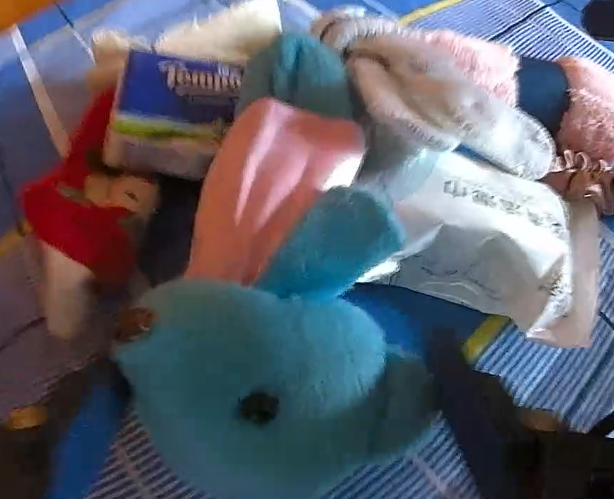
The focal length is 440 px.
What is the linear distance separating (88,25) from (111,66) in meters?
0.11

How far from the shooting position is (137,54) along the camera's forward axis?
5.46 inches

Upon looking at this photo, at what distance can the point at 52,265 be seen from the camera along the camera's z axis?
0.11 meters

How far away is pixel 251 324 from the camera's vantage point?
0.09m

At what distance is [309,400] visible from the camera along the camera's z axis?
90 mm

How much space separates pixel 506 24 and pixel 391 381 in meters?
0.24

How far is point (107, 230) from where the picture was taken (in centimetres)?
12.0

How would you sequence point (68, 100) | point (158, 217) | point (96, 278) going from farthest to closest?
1. point (68, 100)
2. point (158, 217)
3. point (96, 278)

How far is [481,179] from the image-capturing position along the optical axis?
12.9 centimetres

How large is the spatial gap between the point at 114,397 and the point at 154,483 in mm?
46

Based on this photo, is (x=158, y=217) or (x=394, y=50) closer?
(x=394, y=50)

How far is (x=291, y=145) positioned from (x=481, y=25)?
0.648ft

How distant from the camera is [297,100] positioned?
4.72 inches

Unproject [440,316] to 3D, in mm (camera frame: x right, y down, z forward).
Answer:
(45, 23, 142)

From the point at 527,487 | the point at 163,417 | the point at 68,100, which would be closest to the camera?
the point at 527,487

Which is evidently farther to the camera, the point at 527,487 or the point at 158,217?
the point at 158,217

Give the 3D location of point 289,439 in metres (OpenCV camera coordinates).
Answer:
(-0.003, 0.042, 0.090)

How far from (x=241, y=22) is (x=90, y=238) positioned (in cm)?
11.4

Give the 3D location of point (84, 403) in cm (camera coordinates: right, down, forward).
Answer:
(-4.5, 3.3, 7.8)

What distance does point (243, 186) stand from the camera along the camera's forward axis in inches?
4.11

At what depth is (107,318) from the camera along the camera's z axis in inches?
5.50

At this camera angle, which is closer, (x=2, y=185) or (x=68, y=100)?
(x=2, y=185)

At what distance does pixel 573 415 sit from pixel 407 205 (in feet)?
0.31
